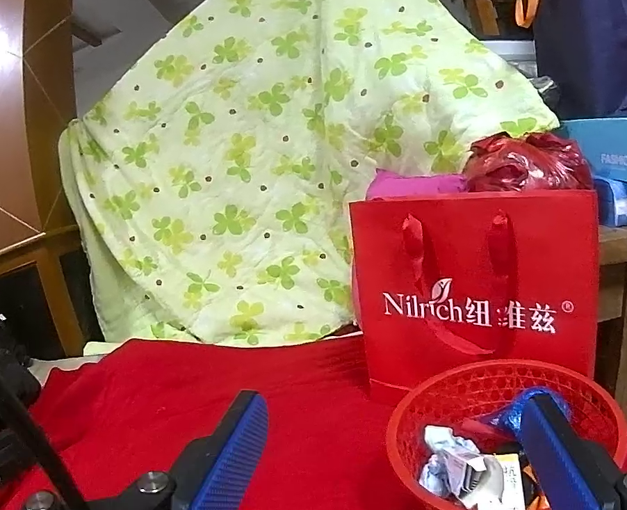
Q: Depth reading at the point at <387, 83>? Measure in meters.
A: 0.91
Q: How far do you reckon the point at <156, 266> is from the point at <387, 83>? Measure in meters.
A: 0.83
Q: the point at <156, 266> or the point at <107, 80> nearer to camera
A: point at <156, 266>
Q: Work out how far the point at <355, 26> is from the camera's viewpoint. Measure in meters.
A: 1.06
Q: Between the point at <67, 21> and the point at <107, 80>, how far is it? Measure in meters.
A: 2.84
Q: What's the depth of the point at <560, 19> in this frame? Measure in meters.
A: 0.64
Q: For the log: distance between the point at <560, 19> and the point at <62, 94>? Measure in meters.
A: 1.57
